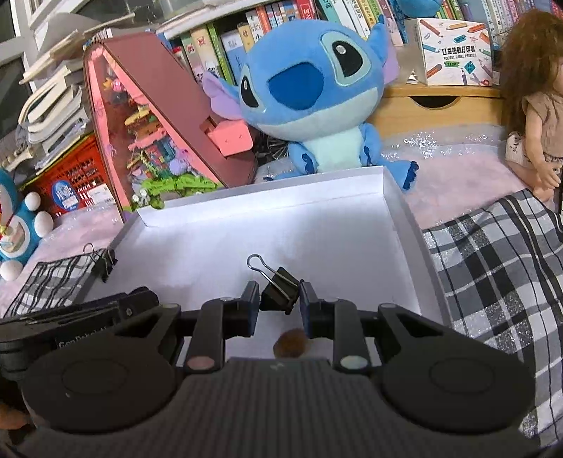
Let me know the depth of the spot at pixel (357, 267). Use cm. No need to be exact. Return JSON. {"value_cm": 19}
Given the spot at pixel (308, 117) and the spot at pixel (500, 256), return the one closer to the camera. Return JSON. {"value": "spot at pixel (500, 256)"}
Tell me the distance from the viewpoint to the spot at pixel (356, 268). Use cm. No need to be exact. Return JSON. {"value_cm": 19}
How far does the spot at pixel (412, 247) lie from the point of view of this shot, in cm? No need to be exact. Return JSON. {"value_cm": 17}
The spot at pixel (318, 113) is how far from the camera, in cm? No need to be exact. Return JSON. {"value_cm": 21}
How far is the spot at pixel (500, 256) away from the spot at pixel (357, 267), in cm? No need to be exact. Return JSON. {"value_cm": 12}
